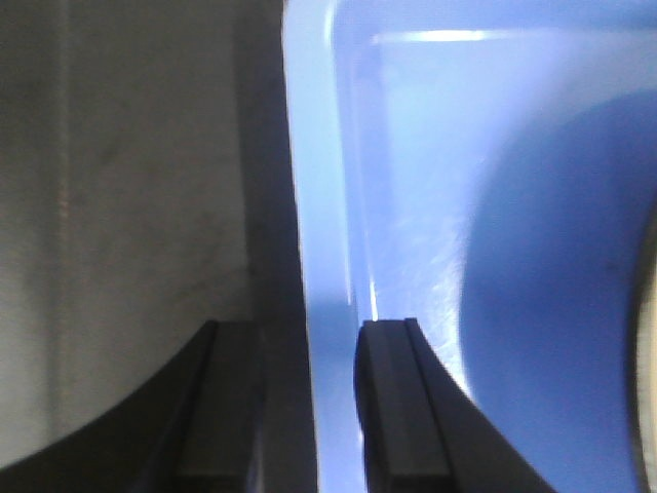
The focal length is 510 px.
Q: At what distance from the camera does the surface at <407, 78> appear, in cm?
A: Approx. 18.3 cm.
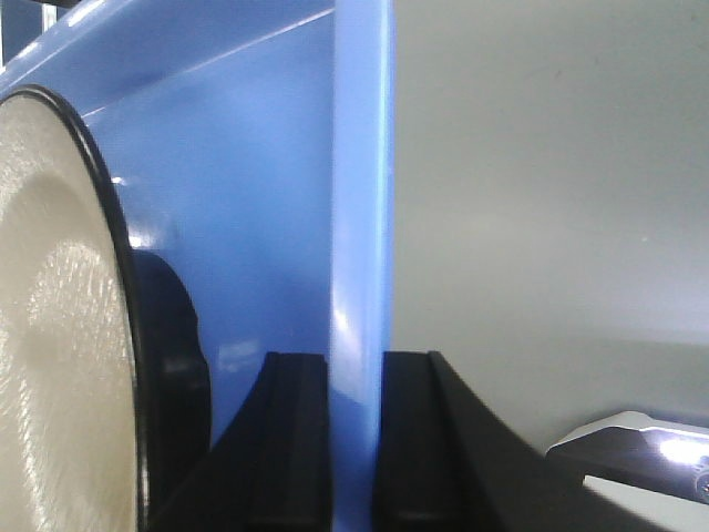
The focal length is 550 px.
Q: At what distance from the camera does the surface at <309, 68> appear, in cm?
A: Approx. 20.3 cm.
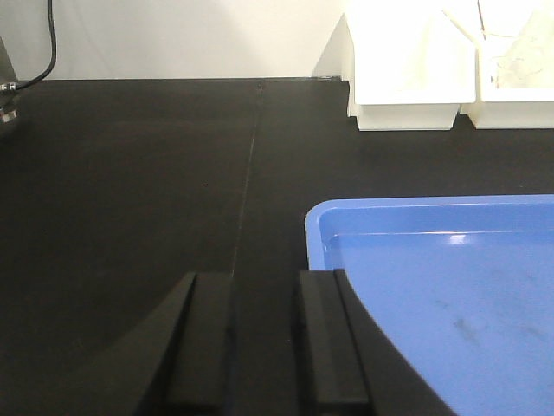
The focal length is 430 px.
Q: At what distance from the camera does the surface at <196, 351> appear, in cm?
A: Approx. 8.2 cm.
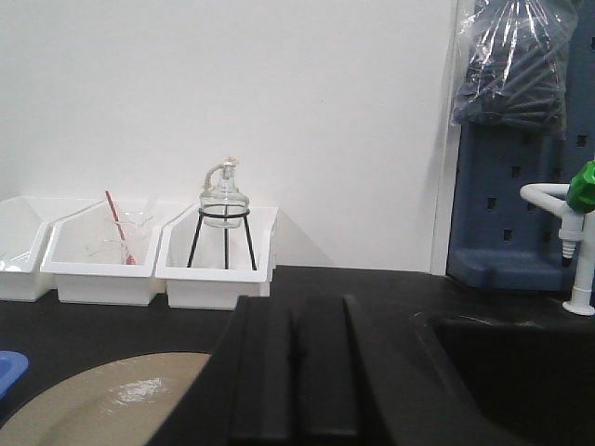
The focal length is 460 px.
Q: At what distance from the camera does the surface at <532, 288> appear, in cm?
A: Approx. 74.8 cm.
